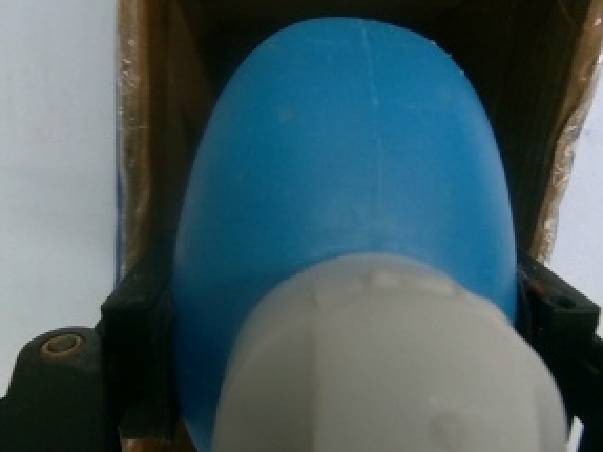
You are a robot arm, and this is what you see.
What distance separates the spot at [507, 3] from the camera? 12.9 centimetres.
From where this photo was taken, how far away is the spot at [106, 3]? 24.3 centimetres.
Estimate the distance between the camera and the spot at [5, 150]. 25.5 centimetres.
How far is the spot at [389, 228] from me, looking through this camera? 6.6 centimetres.
